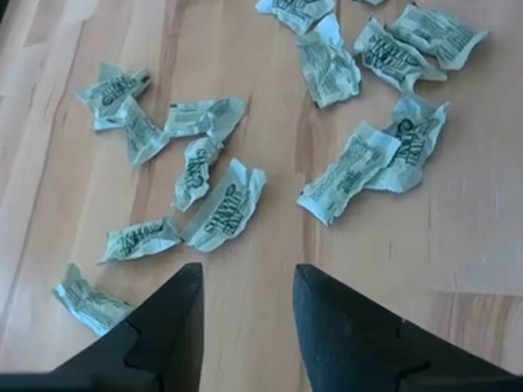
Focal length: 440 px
Horizontal direction the green-white paper packet at pixel (370,148) must be moved in the image to align with the gripper: left.
From the pale green packet at pixel (417,121), the jaws are off to the left as seen in the photo.
The vertical direction in the image that takes the gripper toward the pale green packet at pixel (417,121) is up.
